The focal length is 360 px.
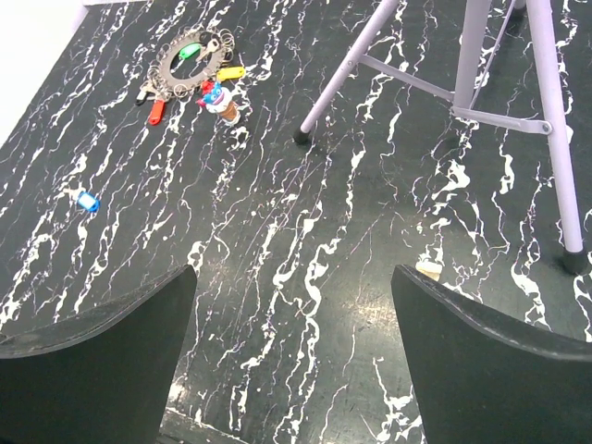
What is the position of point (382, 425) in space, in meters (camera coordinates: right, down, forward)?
(0.084, 0.196, 0.353)

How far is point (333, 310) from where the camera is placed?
1.347ft

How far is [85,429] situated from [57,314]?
0.544 meters

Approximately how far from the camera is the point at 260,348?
1.368 ft

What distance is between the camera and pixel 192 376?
16.79 inches

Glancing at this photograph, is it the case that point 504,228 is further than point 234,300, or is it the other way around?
point 234,300

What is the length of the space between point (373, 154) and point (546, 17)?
0.243 meters

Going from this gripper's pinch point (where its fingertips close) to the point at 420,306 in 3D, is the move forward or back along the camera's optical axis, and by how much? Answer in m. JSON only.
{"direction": "back", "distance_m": 0.033}

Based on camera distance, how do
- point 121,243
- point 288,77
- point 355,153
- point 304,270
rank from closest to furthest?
point 304,270, point 355,153, point 121,243, point 288,77

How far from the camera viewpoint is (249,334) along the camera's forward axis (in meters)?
0.427

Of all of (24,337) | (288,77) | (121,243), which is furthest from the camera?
(288,77)

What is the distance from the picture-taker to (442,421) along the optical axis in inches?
3.92

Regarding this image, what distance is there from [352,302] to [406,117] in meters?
0.257

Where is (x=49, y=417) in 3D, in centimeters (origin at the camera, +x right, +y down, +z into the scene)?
(-4.4, 3.4, 6.3)

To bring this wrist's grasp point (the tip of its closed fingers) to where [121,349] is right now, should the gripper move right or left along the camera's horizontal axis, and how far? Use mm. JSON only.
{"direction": "left", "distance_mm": 41}

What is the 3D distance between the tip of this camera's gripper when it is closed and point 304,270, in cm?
29.2

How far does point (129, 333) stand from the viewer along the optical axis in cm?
9.1

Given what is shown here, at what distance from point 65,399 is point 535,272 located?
416mm

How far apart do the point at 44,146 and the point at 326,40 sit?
1.823 feet

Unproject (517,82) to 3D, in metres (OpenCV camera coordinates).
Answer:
(0.282, -0.182, 0.457)

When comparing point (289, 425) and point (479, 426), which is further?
point (289, 425)

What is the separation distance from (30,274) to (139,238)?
19.8 centimetres

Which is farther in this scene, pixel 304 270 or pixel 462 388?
pixel 304 270

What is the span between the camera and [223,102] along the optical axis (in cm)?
52.1

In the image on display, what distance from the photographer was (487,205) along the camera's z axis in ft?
1.335

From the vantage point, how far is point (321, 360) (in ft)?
1.290

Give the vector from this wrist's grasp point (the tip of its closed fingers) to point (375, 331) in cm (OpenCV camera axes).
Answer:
(8.6, 9.4, 24.0)
